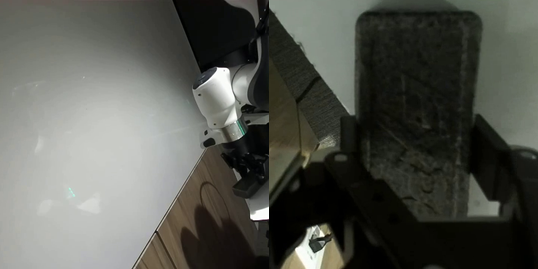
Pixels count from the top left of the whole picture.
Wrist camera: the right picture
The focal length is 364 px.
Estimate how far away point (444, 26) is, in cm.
14.1
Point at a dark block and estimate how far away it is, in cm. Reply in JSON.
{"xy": [418, 90], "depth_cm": 14.8}
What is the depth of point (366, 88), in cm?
15.4
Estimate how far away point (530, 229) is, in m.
0.083
